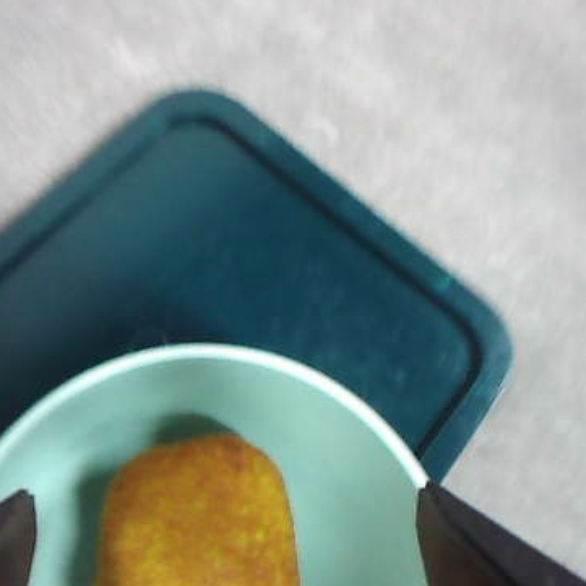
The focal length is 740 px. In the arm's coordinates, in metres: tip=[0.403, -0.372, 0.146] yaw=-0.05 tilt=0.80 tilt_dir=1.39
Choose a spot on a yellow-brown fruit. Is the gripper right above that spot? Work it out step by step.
Yellow-brown fruit: at (197, 575)
Going straight down, the gripper lands at: (198, 562)
Gap right in the image: about -0.001 m
Gap up in the image: about -0.003 m
Image right, in the arm's axes = (cos(yaw), sin(yaw)) = (cos(-0.05), sin(-0.05)) = (0.999, -0.050)
Image up, in the arm's axes = (-sin(yaw), cos(yaw)) = (0.050, 0.999)
Move = gap right * image right + gap up * image up = -0.001 * (0.999, -0.050) + (-0.003) * (0.050, 0.999) = (-0.001, -0.003) m
Target = tip + move = (0.403, -0.372) + (-0.001, -0.003) = (0.402, -0.375) m
Length of the move = sqrt((-0.001)^2 + (-0.003)^2) = 0.003 m
Lined up (within 0.02 m)? 0.003 < 0.02, so yes
